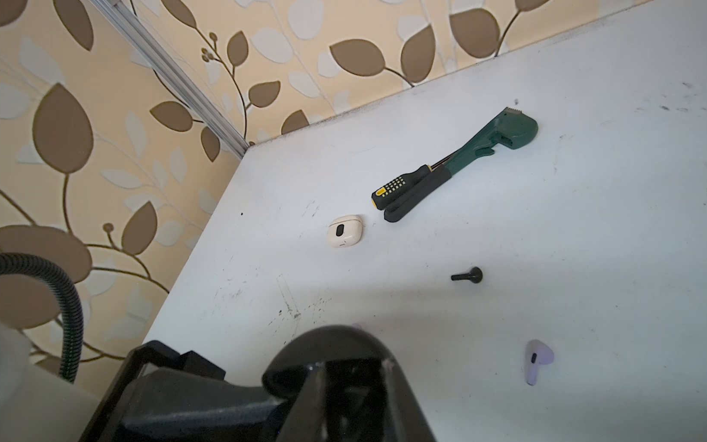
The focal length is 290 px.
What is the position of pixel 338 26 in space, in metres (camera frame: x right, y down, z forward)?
(-0.029, -0.351, 0.551)

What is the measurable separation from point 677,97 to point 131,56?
3.045ft

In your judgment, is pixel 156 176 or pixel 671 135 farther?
pixel 156 176

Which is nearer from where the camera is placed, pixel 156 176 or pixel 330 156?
pixel 330 156

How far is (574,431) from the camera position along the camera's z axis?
0.706ft

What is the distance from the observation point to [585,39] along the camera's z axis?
431 mm

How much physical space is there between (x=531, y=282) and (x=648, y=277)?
86mm

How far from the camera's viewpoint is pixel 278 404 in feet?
0.35

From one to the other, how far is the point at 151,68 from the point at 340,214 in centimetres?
58.4

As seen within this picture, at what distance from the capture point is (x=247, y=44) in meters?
0.62

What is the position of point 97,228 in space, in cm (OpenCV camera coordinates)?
(-48.4, 1.3, 55.1)

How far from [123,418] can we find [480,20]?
0.63 meters

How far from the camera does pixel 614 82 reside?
1.196 feet

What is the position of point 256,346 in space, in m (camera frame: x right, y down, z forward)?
(-0.133, 0.162, 0.402)

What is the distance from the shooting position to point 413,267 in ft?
1.16

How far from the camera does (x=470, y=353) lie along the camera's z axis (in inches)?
10.81

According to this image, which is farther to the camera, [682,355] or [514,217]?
[514,217]

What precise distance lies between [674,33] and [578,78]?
0.371 ft

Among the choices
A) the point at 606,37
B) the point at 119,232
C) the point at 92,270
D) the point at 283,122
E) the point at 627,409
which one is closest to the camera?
the point at 627,409

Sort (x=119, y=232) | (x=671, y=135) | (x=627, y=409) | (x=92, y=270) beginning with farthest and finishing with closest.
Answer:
(x=119, y=232) > (x=92, y=270) > (x=671, y=135) > (x=627, y=409)

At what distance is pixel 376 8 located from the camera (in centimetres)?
51.5

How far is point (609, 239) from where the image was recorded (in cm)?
27.1

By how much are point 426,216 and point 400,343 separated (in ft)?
0.51
